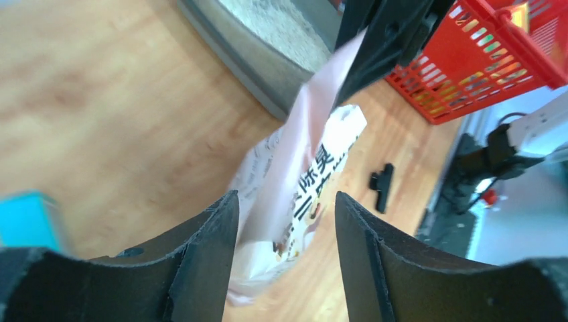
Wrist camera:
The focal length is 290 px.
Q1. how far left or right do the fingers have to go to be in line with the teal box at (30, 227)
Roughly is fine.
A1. My estimate is 25 centimeters left.

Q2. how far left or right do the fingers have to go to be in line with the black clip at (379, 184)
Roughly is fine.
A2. My estimate is 16 centimeters right.

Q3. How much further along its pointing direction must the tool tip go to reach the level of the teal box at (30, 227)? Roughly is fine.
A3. Around 5 centimeters to go.

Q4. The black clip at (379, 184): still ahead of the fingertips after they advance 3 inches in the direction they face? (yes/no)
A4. Yes.

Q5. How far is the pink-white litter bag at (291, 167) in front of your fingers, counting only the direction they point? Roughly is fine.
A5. That'd be 3 centimeters.

